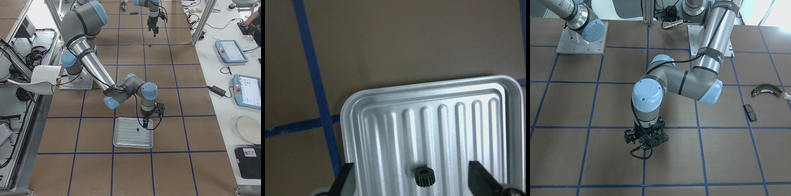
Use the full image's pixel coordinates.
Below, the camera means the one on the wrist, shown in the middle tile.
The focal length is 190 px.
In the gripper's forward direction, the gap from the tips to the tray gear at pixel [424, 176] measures 3.5 centimeters.
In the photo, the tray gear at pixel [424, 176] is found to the right of the gripper.
